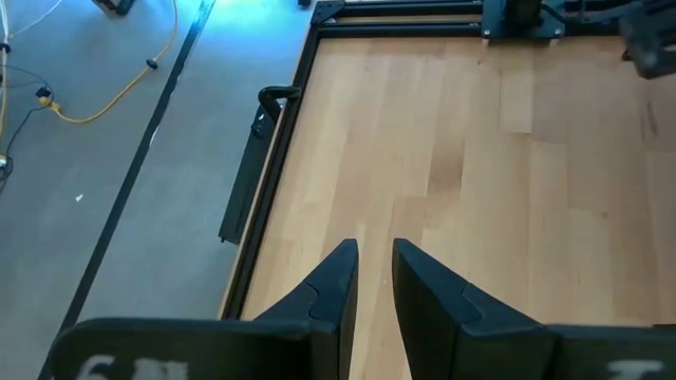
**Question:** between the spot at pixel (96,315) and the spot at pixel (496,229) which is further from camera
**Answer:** The spot at pixel (96,315).

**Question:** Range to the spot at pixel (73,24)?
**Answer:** 246.0 cm.

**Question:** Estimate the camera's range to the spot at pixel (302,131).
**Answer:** 60.7 cm.

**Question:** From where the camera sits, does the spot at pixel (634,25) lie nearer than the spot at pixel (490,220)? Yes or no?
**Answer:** Yes.

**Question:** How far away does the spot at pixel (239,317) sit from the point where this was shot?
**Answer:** 49.9 cm.

